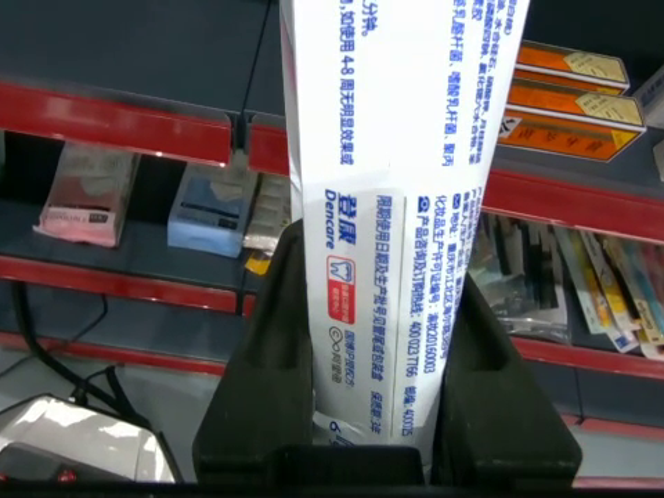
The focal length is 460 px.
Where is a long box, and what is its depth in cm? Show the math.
Location: (570, 122)
Endpoints: (568, 155), (579, 90)
Size in the image = √((579 - 568)² + (155 - 90)²) = 66 px
Real size ≈ 5.3 cm
Depth = focal length · real size / size in the image = 460 · 5.3 / 66 = 36.9 cm
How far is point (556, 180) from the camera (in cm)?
37.6
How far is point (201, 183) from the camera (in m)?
0.77
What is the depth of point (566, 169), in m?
0.38
